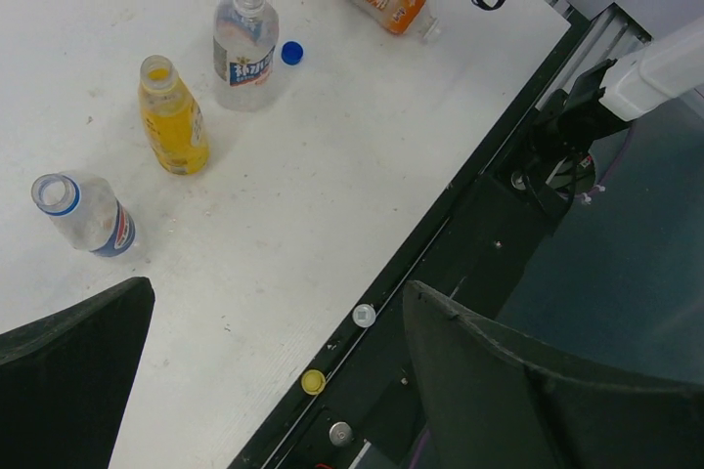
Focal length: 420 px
Which of the yellow juice bottle @ 170,111 or the yellow cap @ 312,378 could be slid left, as the camera sees it, without getting any closer to the other?
(A) the yellow cap
(B) the yellow juice bottle
B

In top-left-origin pixel coordinates, would checking whether the y of the yellow cap @ 312,378 is below the y of the yellow juice bottle @ 170,111 numerically return true?
(A) no
(B) yes
A

Counting pixel rows from the top of the image, which of the yellow juice bottle @ 170,111 or the yellow cap @ 312,378 has the higher row index?
(A) the yellow cap
(B) the yellow juice bottle
A

Which side should I shove the yellow juice bottle @ 170,111 from, right or left, so it slides out of the frame across the closer side edge?
(A) right
(B) left
A

